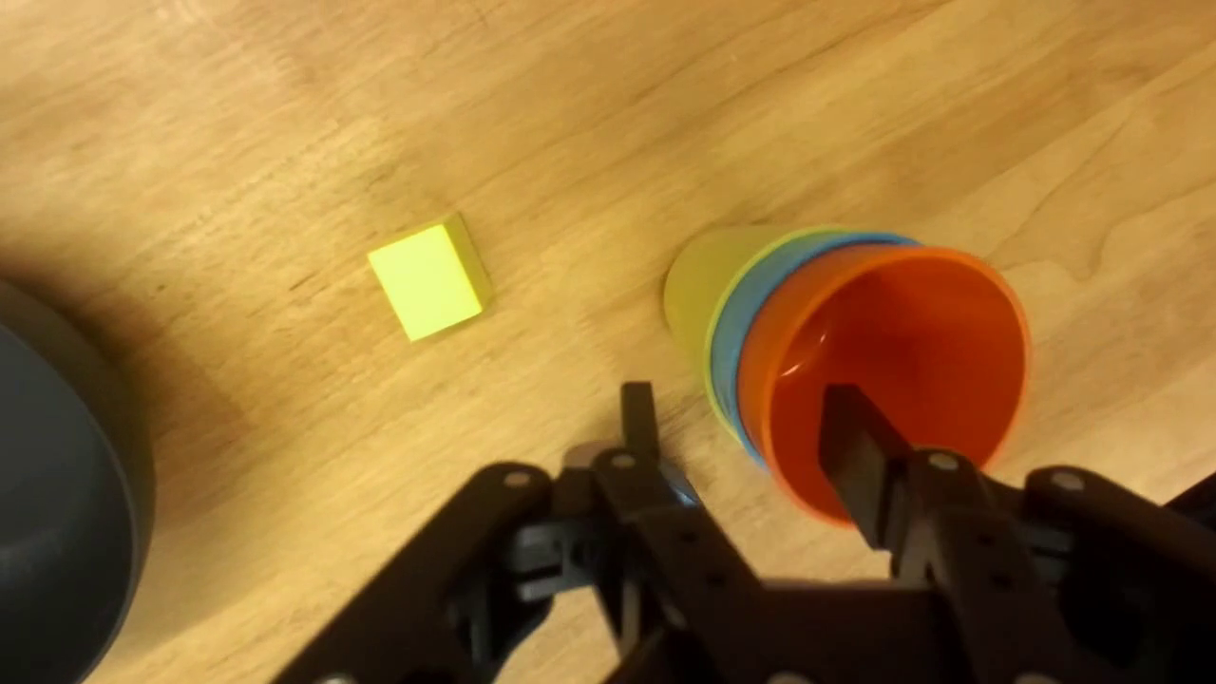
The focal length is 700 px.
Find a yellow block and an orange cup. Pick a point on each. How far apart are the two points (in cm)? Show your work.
Yellow block: at (428, 269), depth ~ 24.0 cm
Orange cup: at (893, 319), depth ~ 22.4 cm
Offset in the image plane ~ 15.5 cm
Depth offset = 24.0 - 22.4 = 1.6 cm
Distance = sqrt(offset in the image plane**2 + depth offset**2) = sqrt(15.5**2 + 1.6**2) = 15.6 cm
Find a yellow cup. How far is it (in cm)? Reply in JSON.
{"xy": [715, 259], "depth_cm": 23.2}
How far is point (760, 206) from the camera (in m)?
0.29
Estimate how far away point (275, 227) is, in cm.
25.4
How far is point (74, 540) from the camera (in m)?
0.26
